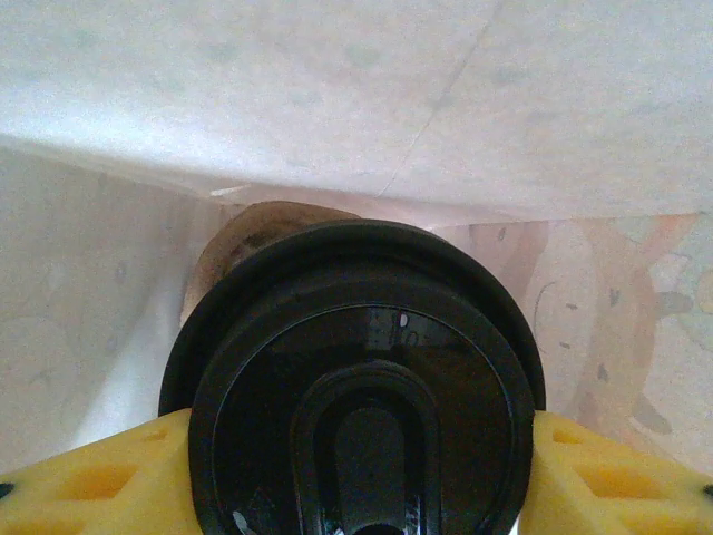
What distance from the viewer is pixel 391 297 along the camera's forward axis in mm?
81

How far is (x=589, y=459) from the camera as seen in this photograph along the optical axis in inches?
2.82

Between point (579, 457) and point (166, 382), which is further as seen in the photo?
point (166, 382)

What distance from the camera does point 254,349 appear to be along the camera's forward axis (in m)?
0.08

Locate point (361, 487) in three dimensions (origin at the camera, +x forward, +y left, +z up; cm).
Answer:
(8.2, -0.1, -4.0)

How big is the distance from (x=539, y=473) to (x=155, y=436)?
70mm

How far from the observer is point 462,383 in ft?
0.28

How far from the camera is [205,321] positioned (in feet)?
0.31

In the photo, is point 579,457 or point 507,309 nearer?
point 579,457

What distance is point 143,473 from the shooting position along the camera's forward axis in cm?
6.8

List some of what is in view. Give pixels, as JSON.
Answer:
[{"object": "white paper bag", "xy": [335, 112]}]

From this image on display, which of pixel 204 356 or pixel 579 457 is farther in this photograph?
pixel 204 356

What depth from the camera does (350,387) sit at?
80 millimetres

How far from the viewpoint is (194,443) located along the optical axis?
0.270 feet

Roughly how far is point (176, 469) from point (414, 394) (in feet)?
0.15

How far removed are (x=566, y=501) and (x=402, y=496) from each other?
2.9cm

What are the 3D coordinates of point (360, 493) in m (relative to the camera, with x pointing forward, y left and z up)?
(0.082, -0.001, -0.042)
